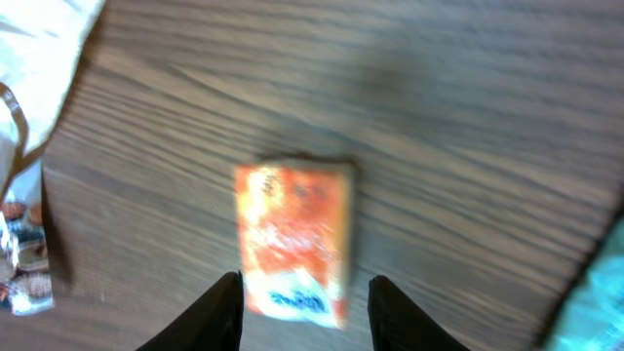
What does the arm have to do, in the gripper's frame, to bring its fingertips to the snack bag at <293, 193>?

Left by 0.7 centimeters, up by 0.7 centimeters, forward by 4.8 centimeters

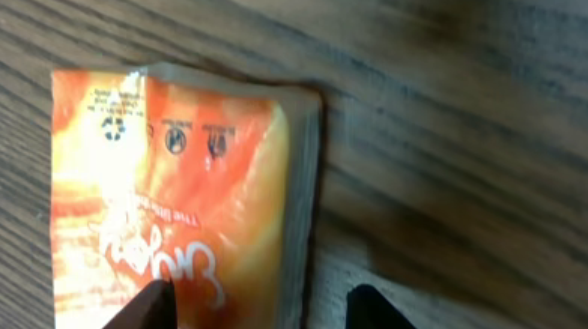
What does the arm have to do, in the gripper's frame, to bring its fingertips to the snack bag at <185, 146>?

Left by 1.6 centimeters, up by 2.8 centimeters, forward by 1.5 centimeters

